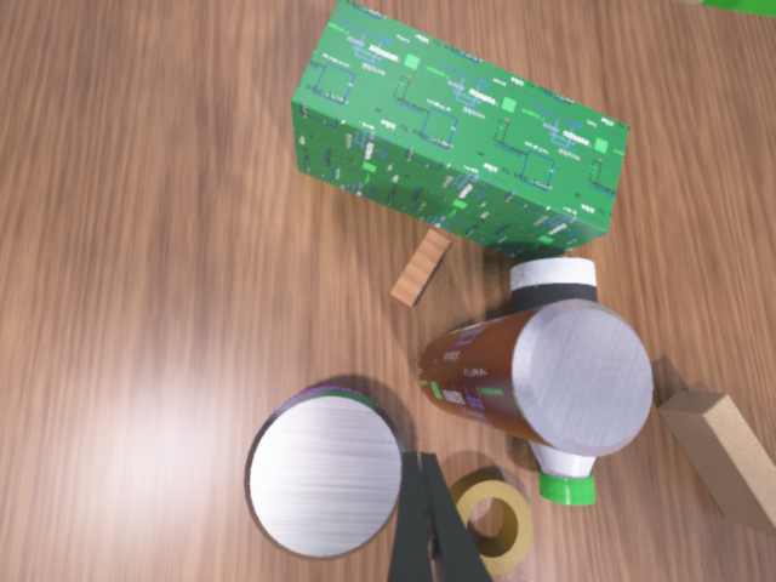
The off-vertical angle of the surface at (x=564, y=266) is 75 degrees.
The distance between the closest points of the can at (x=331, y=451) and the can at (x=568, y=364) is 1.1 in.
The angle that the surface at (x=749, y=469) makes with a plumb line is 89 degrees.
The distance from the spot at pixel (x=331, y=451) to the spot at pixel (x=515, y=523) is 4.8 in.
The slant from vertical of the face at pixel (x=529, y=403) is 45 degrees.
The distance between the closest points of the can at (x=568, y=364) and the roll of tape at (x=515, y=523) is 1.5 in.
